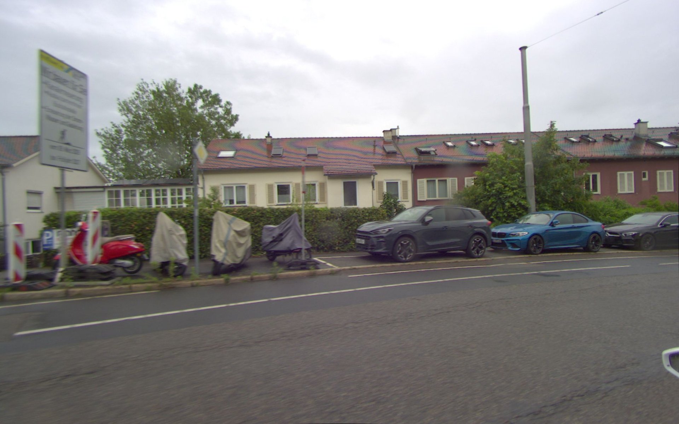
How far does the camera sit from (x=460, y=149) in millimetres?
25727

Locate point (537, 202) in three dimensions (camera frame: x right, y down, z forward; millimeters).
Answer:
(8968, -520, 15965)

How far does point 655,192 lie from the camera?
25.0m

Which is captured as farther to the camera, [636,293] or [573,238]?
[573,238]

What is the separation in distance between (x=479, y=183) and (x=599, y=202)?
22.0 feet

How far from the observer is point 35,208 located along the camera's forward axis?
2099cm

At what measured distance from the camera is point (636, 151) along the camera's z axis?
81.1ft

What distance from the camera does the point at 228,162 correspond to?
23.4 metres

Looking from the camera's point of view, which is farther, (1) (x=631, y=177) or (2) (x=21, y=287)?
(1) (x=631, y=177)

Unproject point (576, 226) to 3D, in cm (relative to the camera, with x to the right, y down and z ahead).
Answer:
(827, 40, 1227)

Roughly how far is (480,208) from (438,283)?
10674 millimetres

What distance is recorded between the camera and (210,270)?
7.75 meters

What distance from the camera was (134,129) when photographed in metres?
33.5

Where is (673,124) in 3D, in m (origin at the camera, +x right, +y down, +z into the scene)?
(28.13, -7.38, 29.58)

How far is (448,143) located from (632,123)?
1534 centimetres

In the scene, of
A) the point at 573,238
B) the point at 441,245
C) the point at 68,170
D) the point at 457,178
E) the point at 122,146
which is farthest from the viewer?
the point at 122,146

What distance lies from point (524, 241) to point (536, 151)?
7.22 metres

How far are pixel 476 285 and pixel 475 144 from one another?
22107mm

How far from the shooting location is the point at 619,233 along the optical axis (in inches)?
528

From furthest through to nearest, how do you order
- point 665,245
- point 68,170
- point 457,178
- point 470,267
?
1. point 457,178
2. point 665,245
3. point 470,267
4. point 68,170

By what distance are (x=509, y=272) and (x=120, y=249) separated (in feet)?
29.2

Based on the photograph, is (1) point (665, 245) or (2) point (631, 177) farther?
(2) point (631, 177)

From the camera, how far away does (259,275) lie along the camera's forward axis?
7.80 metres
